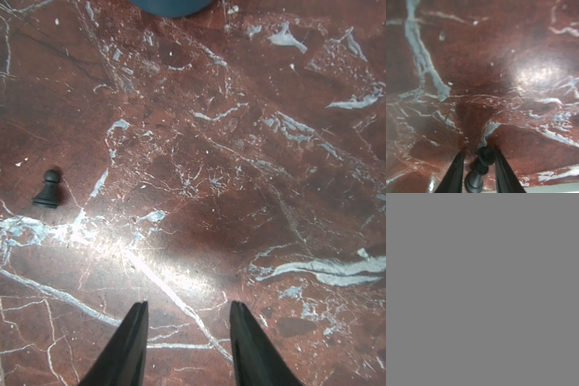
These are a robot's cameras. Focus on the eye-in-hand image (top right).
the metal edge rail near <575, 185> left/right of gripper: right
